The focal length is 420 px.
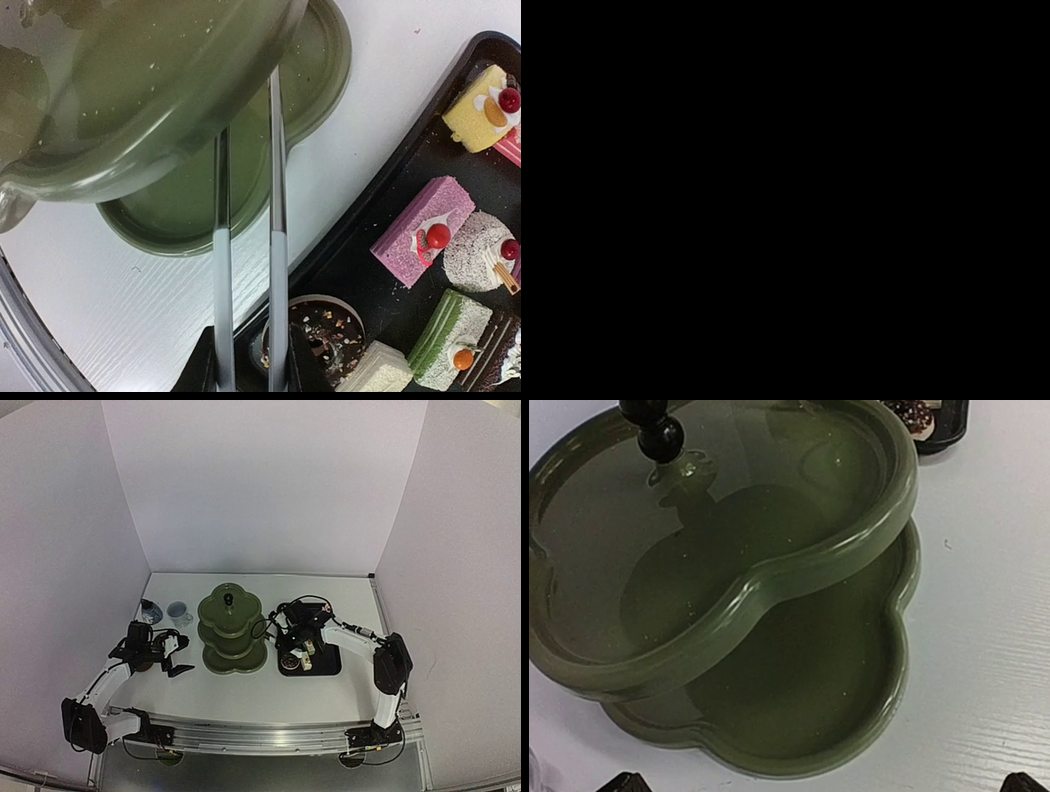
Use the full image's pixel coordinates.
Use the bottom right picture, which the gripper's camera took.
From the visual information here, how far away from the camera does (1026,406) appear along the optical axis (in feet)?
1.232

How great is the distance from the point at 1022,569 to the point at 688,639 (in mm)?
254

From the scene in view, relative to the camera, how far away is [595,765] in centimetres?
28.4

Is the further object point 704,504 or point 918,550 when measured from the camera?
point 918,550

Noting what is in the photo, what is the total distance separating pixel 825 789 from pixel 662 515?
185mm

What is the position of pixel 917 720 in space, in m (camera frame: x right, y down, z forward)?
(0.080, 0.079, 0.248)

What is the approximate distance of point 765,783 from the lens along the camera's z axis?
0.821 ft

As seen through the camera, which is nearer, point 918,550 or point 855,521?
point 855,521

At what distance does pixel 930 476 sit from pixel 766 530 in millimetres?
232

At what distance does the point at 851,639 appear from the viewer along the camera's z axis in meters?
0.281

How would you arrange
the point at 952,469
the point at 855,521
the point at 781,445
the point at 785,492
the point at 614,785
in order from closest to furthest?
the point at 614,785 → the point at 855,521 → the point at 785,492 → the point at 781,445 → the point at 952,469

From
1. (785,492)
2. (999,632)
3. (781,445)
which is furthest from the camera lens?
(999,632)

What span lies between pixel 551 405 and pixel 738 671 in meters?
0.509

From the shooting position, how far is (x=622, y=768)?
278 mm

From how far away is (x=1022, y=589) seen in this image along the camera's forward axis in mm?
274

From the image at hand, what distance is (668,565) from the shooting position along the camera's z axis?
0.183 meters

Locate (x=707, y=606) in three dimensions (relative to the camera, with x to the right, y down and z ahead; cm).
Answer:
(-3.3, 0.4, 16.6)

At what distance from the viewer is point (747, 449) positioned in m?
0.216

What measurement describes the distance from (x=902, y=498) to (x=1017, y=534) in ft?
0.624

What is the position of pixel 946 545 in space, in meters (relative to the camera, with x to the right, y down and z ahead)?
(0.123, -0.040, 0.309)

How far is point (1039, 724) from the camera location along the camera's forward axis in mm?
224

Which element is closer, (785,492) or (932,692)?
(785,492)

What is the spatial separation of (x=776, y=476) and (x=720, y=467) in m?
0.034
